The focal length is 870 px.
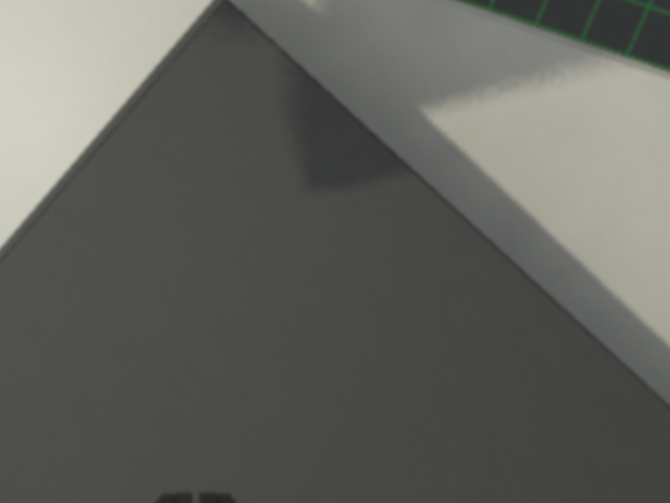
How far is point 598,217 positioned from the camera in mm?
266

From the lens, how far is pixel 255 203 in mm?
208

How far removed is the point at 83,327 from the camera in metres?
0.210

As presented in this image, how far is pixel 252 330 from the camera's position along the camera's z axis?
0.218 meters

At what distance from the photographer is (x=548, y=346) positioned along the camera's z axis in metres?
0.232

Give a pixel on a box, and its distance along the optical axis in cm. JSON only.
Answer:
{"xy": [266, 384], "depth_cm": 22.3}

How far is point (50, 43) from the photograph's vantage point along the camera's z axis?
0.734 feet
